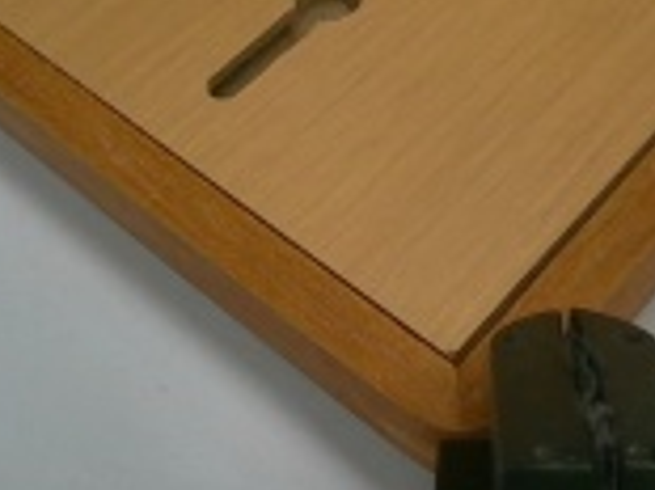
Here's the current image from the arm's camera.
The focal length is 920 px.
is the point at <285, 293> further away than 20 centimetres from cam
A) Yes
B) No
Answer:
B
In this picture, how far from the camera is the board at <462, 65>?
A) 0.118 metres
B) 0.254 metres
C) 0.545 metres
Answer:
A
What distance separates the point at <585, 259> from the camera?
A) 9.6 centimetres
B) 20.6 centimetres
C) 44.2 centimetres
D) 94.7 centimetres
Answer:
A
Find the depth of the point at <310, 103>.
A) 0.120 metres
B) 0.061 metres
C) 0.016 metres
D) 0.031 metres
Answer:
A
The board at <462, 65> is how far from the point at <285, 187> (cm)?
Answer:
2.8 centimetres
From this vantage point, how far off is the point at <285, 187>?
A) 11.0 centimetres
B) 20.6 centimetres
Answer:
A
